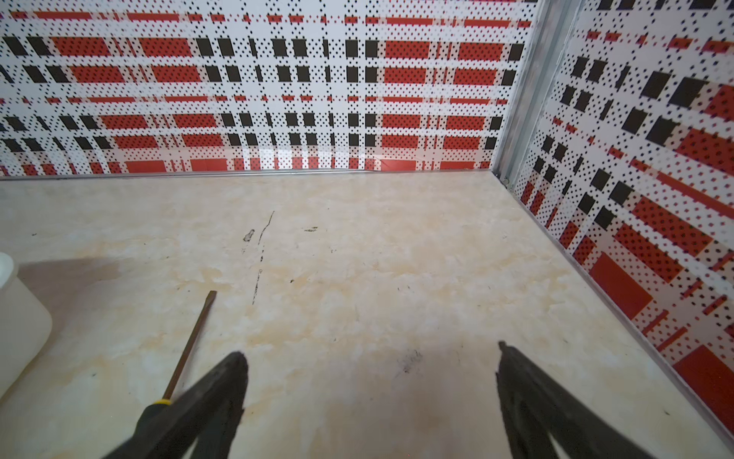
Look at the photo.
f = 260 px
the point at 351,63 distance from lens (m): 0.40
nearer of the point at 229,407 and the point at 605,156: point at 229,407
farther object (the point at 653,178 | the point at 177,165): point at 177,165
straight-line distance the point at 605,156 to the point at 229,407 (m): 0.43
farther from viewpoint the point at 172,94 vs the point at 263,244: point at 172,94
